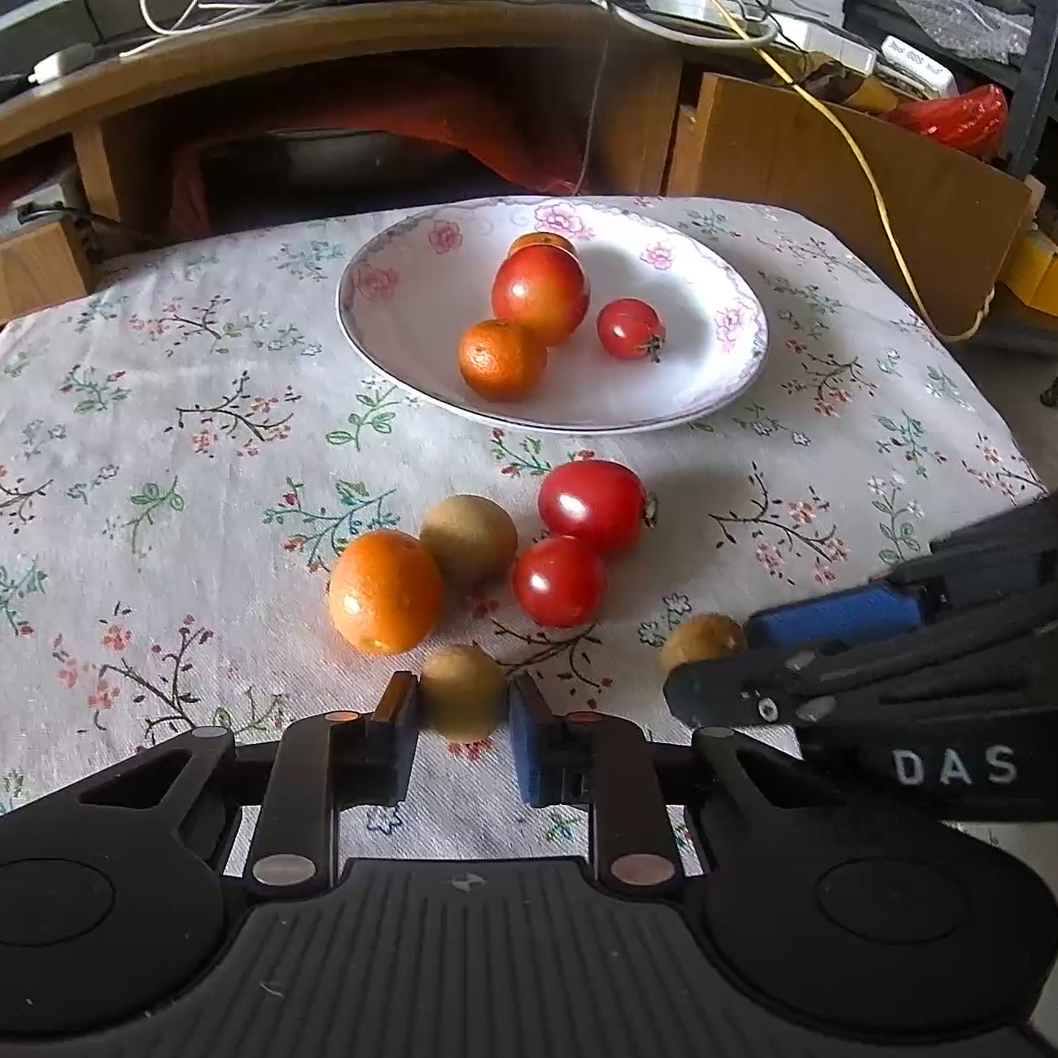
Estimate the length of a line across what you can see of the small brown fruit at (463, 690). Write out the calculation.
Actual size ≈ 2.5 cm
Endpoints: (463, 644), (463, 743)
Size in the image = 743 - 644 = 99 px
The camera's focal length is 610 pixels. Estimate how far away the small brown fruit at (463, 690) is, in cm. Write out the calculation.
Depth = focal length * actual size / size in the image = 610 * 2.5 / 99 = 15.4 cm
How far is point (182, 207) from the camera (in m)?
0.344
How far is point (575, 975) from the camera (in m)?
0.044
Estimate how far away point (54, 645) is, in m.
0.170
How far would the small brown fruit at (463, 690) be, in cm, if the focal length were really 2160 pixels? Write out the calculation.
Depth = focal length * actual size / size in the image = 2160 * 2.5 / 99 = 54.5 cm
